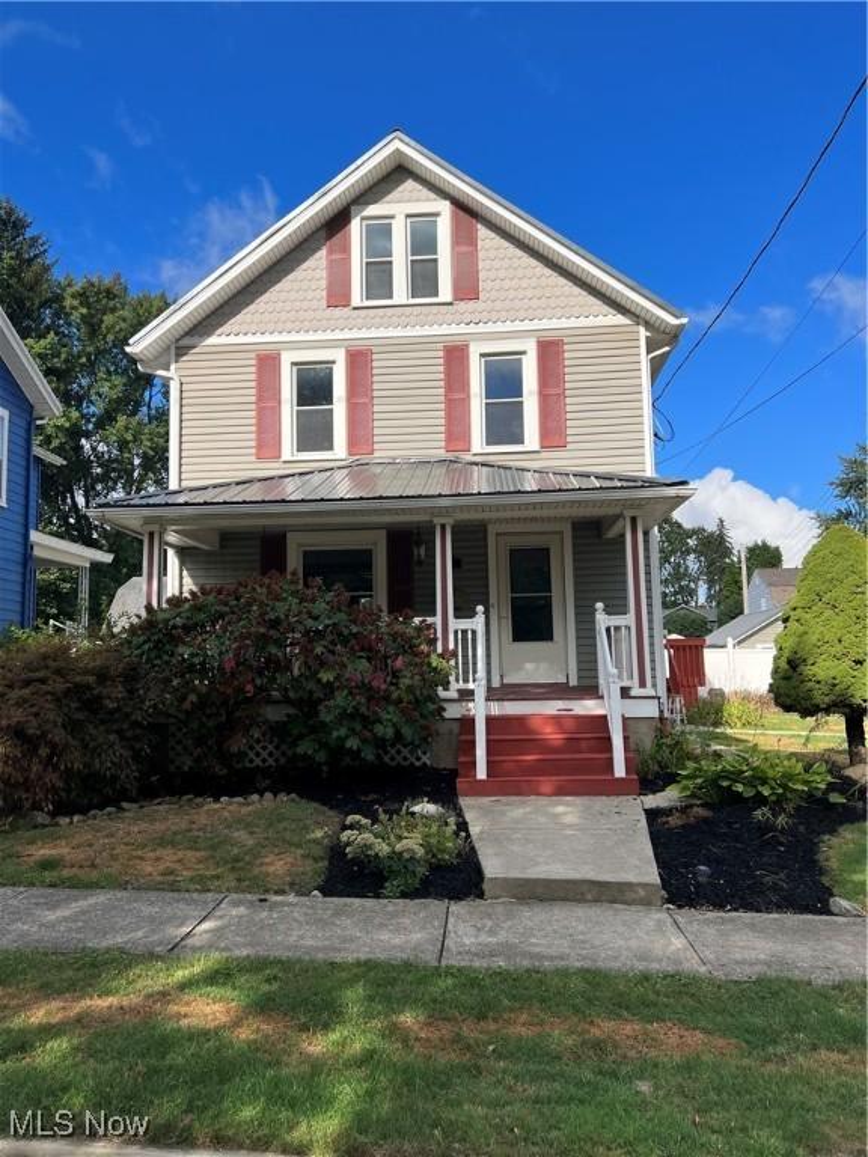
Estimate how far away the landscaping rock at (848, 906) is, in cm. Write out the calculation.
Edge pixels: (828, 906), (863, 909)
Real span ≈ 22.8 cm
Apparent span = √((863 − 828)² + (909 − 906)²) = 35 px
Focal length ≈ 760 px
Distance from the camera = focal length × real span ÷ apparent span = 760 × 22.8 ÷ 35 = 495.1 cm
